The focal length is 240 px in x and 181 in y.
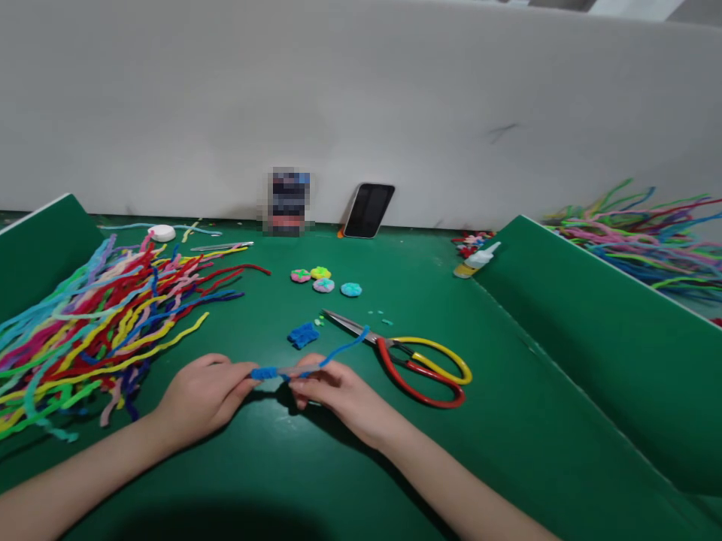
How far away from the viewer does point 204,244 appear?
41.1 centimetres

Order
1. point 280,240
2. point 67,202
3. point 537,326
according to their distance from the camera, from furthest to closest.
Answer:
point 280,240 > point 537,326 > point 67,202

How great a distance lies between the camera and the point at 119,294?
0.240 m

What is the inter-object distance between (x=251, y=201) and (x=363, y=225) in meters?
0.247

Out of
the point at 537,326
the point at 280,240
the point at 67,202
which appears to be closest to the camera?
the point at 67,202

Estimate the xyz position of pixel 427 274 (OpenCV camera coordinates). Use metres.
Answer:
(0.115, 0.011, 0.517)

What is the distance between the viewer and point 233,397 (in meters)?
0.188

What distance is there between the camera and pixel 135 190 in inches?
14.61

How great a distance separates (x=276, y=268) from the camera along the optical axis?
1.344 feet

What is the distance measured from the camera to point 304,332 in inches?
12.44

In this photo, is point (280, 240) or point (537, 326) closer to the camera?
point (537, 326)

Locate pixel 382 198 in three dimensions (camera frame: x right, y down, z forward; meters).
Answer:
(0.037, -0.191, 0.525)

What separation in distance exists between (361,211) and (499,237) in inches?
9.50

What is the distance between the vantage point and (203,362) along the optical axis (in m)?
0.211

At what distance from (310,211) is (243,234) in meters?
0.156

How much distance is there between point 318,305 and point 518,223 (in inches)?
14.00

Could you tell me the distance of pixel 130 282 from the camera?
0.861 feet

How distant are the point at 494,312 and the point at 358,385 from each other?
0.322 metres

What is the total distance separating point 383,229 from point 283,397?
0.517 m

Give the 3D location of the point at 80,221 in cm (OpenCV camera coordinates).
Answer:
(-38.7, -9.5, 24.2)

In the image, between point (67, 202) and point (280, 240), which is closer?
point (67, 202)

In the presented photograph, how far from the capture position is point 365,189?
50.7cm
